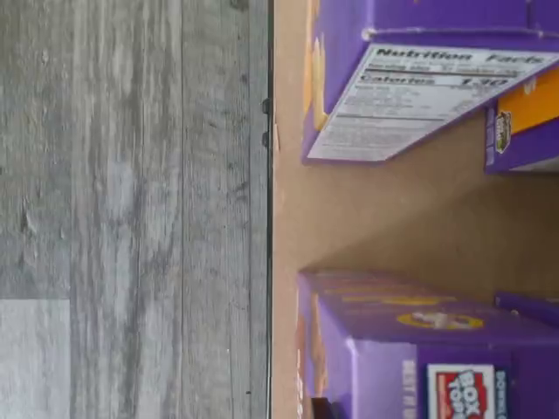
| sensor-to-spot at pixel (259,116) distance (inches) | 14.7 |
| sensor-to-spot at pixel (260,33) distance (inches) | 14.7 |
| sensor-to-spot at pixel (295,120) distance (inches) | 12.0 |
